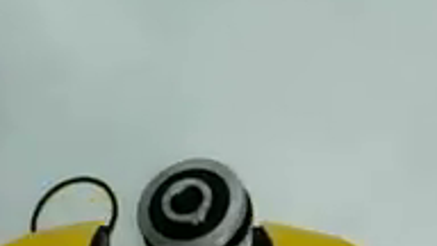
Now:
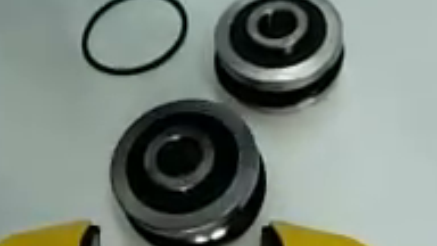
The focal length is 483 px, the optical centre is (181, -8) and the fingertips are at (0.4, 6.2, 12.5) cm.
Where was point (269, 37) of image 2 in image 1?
[183, 213]
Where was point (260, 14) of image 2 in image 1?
[171, 194]
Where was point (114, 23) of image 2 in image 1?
[55, 211]
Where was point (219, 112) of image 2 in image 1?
out of view
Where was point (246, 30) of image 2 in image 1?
[162, 211]
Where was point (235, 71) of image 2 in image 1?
out of view
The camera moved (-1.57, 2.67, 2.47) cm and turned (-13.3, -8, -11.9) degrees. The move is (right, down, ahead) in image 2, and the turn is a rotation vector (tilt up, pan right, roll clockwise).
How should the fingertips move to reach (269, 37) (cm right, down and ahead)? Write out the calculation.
Same point in image 1: (183, 213)
Lens distortion: too large to triangulate
Depth by eye ≈ 14.8 cm
Right of the camera = (x − centre x) × depth / focal length = (269 − 181) × 14.8 / 483 = 2.7 cm
Down from the camera = (y − centre y) × depth / focal length = (37 − (-8)) × 14.8 / 483 = 1.4 cm
From the fingertips = (right, down, depth) − fingertips = (2.7, 1.4, 14.8) − (0.4, 6.2, 12.5) = (2.3, -4.8, 2.3) cm
If I closed now, would that point be between the fingertips? no
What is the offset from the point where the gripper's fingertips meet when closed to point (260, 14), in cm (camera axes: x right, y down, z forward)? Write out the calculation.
Same point in image 1: (171, 194)
Lens distortion: too large to triangulate
Depth by eye ≈ 15.4 cm
Right of the camera = (x − centre x) × depth / focal length = (260 − 181) × 15.4 / 483 = 2.5 cm
Down from the camera = (y − centre y) × depth / focal length = (14 − (-8)) × 15.4 / 483 = 0.7 cm
From the fingertips = (right, down, depth) − fingertips = (2.5, 0.7, 15.4) − (0.4, 6.2, 12.5) = (2.1, -5.5, 2.9) cm
If I closed now, would that point be between the fingertips? no
